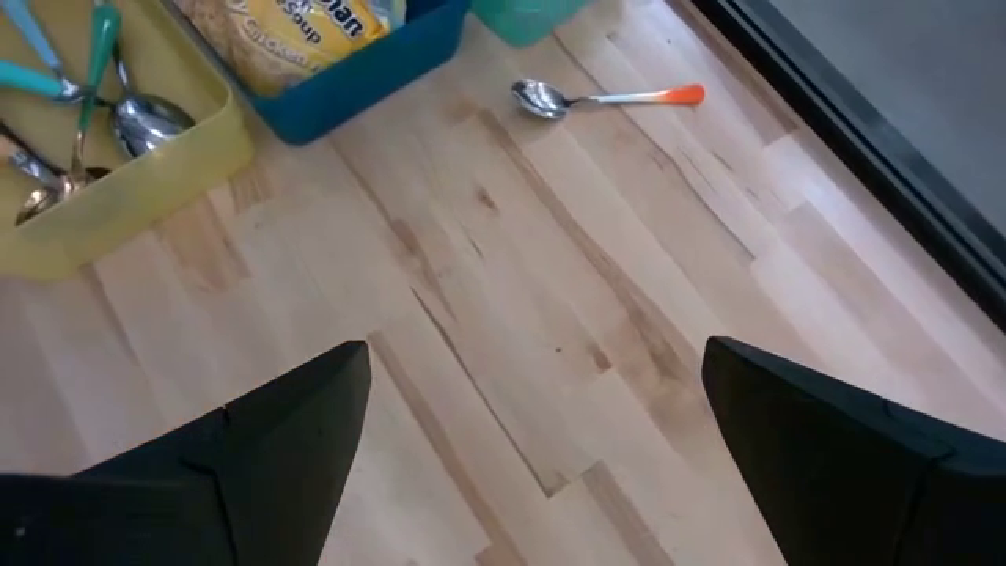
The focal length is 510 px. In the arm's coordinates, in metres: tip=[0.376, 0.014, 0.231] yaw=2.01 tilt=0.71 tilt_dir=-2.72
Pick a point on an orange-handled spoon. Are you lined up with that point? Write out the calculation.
Orange-handled spoon: pixel (539, 96)
Spot straight below the gripper: (510, 432)
Error right in the picture ≈ 0.022 m
Error up in the picture ≈ 0.255 m
Picture right, in the arm's axes = (cos(yaw), sin(yaw)) = (cos(2.01), sin(2.01)) = (-0.425, 0.905)
Picture up, in the arm's axes = (-sin(yaw), cos(yaw)) = (-0.905, -0.425)
Move = error right × picture right + error up × picture up = 0.022 × (-0.425, 0.905) + 0.255 × (-0.905, -0.425) = (-0.240, -0.088) m
Target = tip + move = (0.376, 0.014) + (-0.240, -0.088) = (0.136, -0.074) m
Distance to move = √((-0.240)² + (-0.088)²) = 0.256 m
Lined up (within 0.02 m)? 0.256 ≥ 0.02, so no
